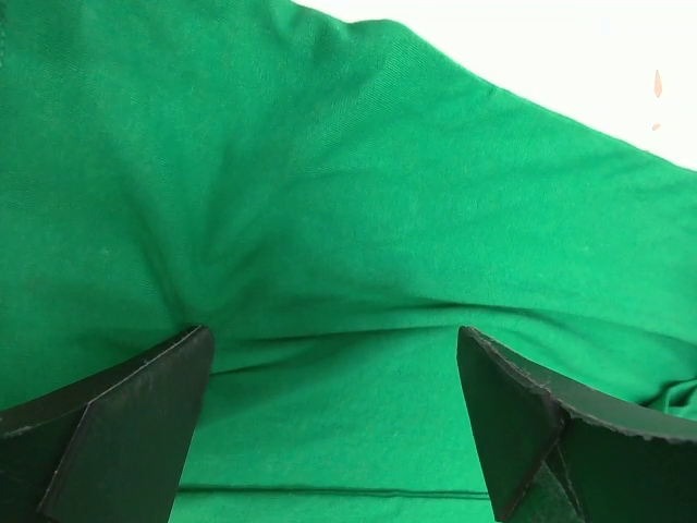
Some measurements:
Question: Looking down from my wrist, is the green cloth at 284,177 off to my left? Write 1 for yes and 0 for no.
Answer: 1

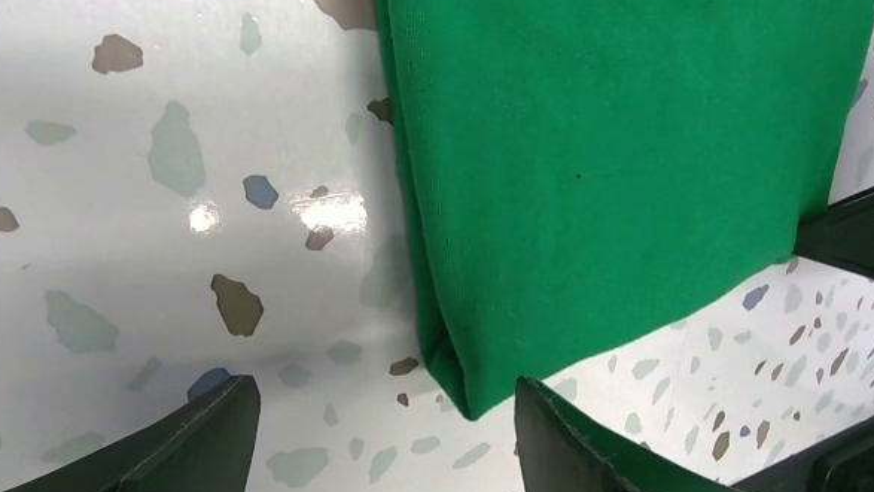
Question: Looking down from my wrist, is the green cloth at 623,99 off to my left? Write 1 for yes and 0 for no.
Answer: 0

